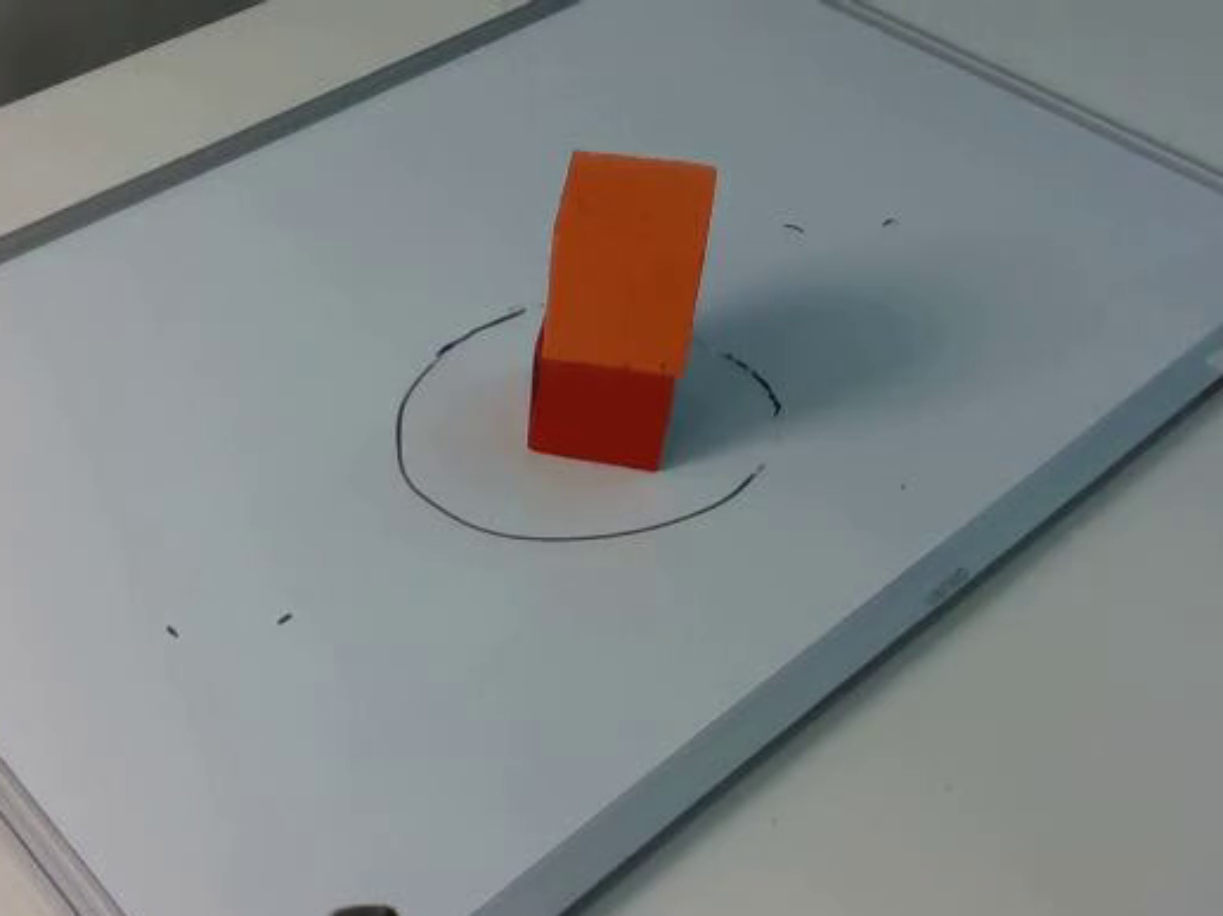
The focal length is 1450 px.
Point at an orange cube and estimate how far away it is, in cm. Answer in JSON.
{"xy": [632, 223], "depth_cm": 47.5}
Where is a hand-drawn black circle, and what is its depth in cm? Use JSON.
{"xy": [732, 495], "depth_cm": 52.6}
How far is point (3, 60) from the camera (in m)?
0.770
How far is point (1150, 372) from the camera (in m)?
0.575
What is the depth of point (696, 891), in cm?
42.9
